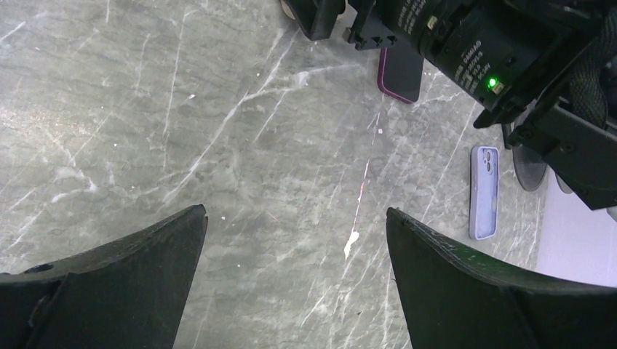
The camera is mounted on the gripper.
Range to the surface at <34, 164> in inches?
7.3 inches

What is the depth value of the surface at <89, 182> in inches?
8.0 inches

Give an estimate of the distance between the surface at <89, 182> and the surface at <34, 164>. [inches]
1.2 inches

How far would I have to move to get from the surface at <258, 178> to the surface at <279, 187> in a straight line in inches?
0.9 inches

What's the camera depth reading for the surface at <479, 168> in inches?
20.1 inches

